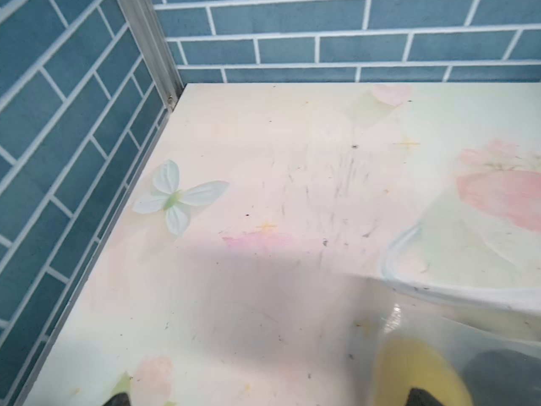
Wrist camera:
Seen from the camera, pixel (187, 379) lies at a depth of 22.6 centimeters.
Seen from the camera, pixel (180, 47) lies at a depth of 48.0 centimeters.
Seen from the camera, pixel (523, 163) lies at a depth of 31.5 centimeters.
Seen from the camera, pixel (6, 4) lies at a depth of 29.5 centimeters.
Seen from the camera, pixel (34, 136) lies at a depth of 31.7 centimeters.
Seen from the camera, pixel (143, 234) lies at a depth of 32.2 centimeters.
